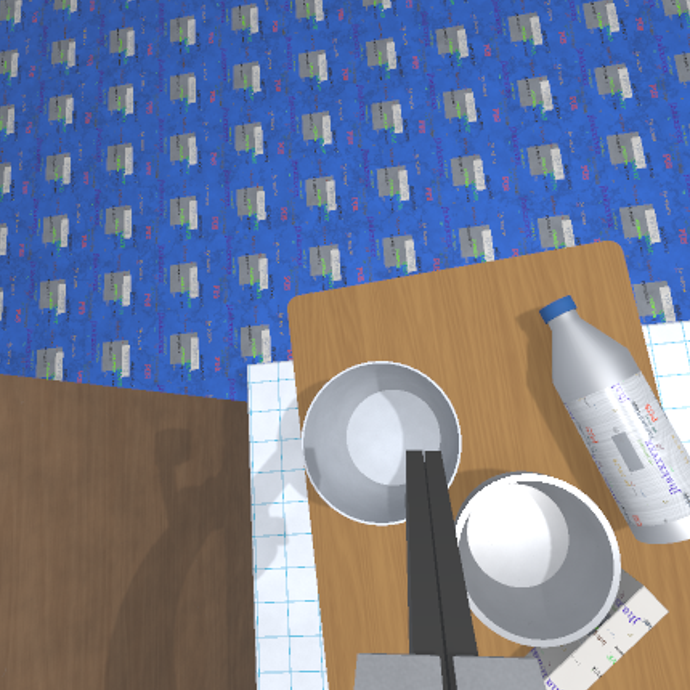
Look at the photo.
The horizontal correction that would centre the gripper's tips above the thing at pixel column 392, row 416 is 37 mm.
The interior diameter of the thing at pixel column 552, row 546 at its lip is 114 mm.
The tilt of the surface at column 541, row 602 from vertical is 15 degrees.
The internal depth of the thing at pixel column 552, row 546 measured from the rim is 68 mm.
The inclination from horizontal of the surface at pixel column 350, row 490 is 82 degrees.
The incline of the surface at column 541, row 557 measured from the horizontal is 0 degrees.
